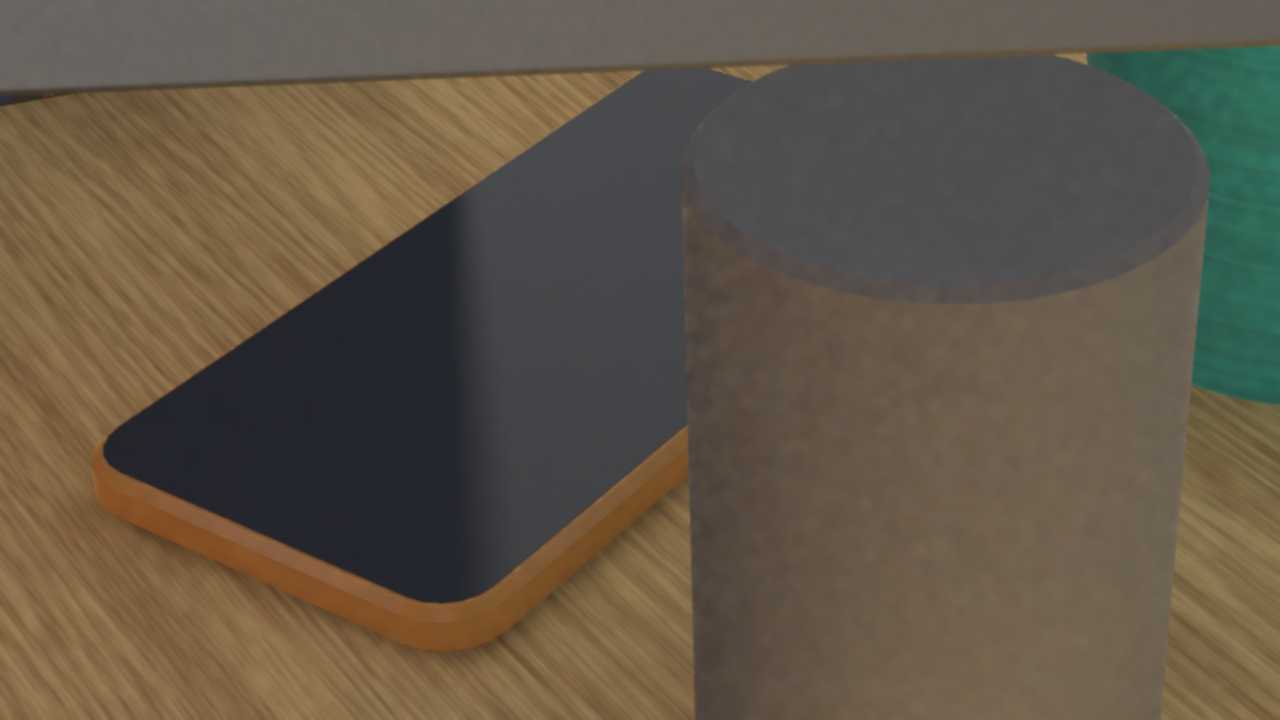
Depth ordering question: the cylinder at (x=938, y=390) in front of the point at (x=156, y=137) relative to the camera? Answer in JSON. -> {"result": true}
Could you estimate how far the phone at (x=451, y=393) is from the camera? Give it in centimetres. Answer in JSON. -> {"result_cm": 42.3}
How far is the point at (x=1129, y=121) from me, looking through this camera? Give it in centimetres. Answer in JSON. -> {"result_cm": 32.4}
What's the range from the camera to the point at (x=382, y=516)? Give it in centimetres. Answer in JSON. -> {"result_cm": 39.7}
